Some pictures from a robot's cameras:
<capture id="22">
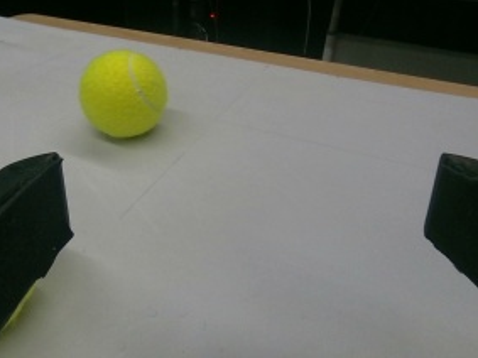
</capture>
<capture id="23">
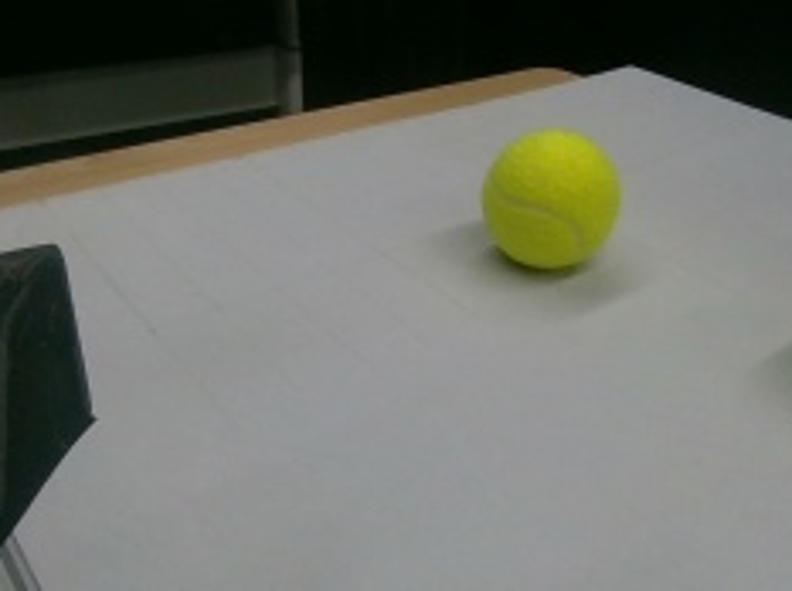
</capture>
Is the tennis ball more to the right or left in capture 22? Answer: left
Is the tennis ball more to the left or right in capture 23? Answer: right
